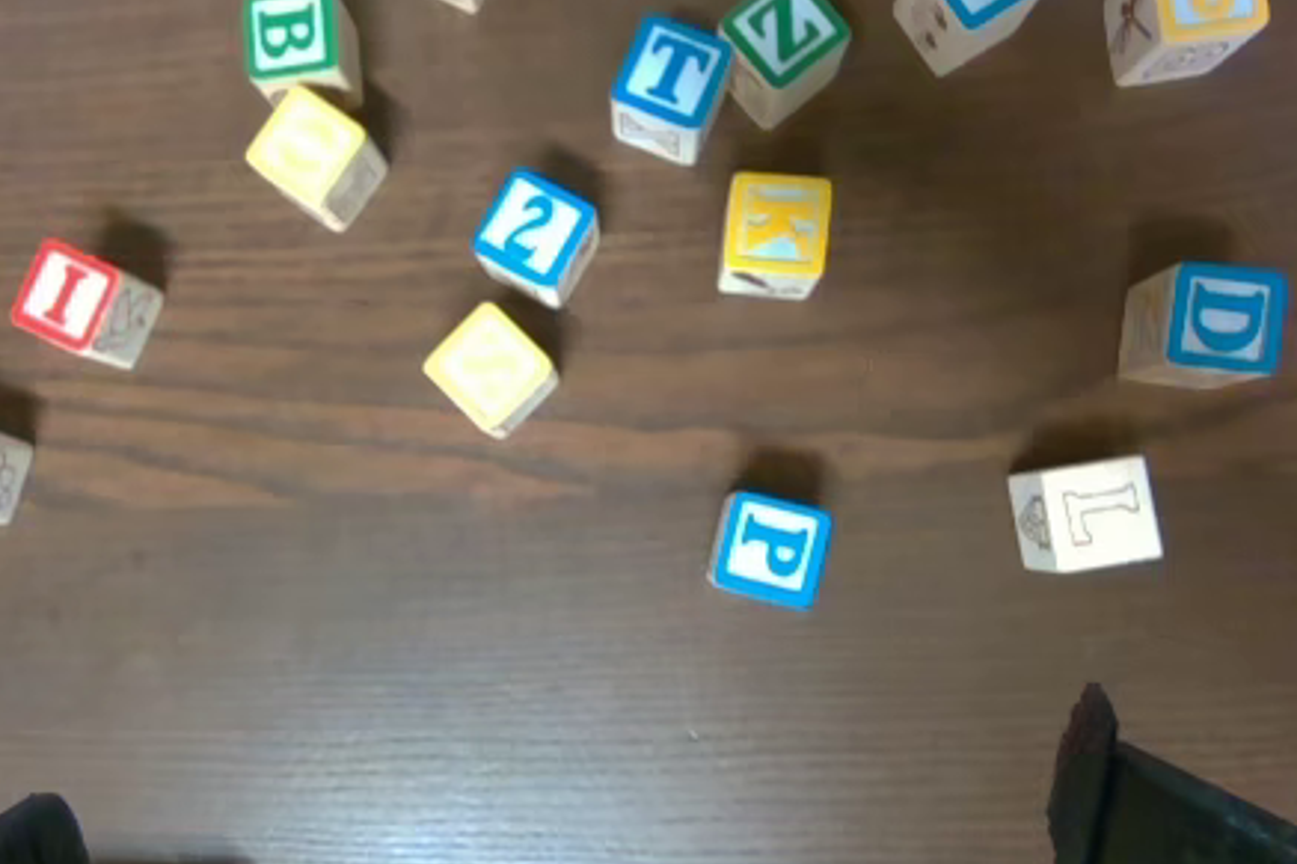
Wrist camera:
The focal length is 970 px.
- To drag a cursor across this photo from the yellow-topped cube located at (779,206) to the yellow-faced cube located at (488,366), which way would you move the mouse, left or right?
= left
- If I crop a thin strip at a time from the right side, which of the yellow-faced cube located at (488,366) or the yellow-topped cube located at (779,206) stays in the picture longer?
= the yellow-faced cube
